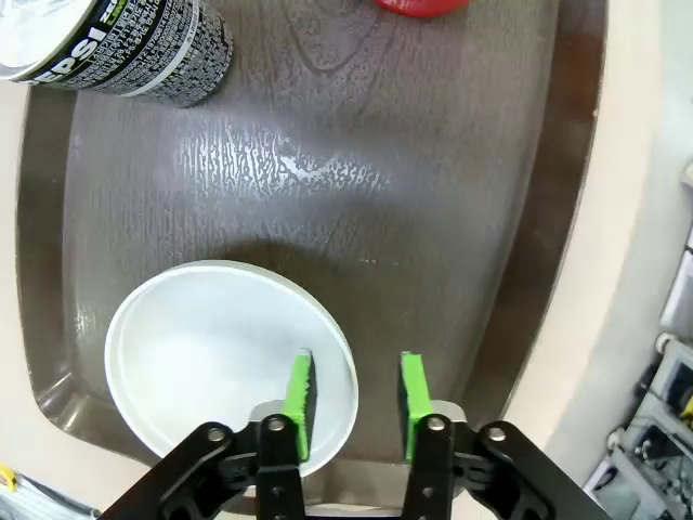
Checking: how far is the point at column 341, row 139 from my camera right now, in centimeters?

Roughly 17.7 cm from the viewpoint.

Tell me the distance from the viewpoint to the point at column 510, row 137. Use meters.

Roughly 0.181 m from the viewpoint.

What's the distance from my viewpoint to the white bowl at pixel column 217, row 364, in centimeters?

Maybe 18.8 cm.

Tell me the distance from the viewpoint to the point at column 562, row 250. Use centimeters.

Around 17.3 cm.

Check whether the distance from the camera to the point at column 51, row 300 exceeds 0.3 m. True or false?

false

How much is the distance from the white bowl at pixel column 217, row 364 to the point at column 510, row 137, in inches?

Around 7.4 in.

